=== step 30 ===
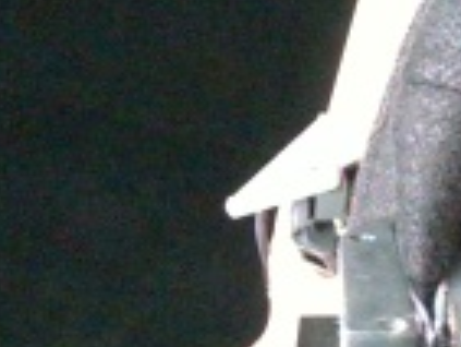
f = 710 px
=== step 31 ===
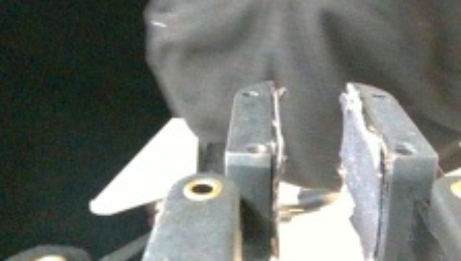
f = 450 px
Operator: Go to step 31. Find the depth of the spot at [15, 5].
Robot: 1.08 m
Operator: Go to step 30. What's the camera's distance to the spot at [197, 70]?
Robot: 1.33 m
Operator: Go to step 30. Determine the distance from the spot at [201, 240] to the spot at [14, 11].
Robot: 0.52 m
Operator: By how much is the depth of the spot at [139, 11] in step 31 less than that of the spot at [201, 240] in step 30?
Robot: 0.22 m
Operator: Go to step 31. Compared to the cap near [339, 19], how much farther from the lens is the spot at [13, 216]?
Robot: 1.04 m
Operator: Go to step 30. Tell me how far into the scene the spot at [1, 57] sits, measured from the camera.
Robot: 1.22 m
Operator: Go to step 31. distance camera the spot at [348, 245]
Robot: 0.45 m
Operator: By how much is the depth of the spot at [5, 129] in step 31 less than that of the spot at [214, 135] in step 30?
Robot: 0.20 m
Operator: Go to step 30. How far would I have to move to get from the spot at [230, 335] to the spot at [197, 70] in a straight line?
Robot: 0.55 m
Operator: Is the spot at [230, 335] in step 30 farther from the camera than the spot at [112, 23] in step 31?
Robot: yes
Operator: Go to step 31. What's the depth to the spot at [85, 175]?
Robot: 1.30 m
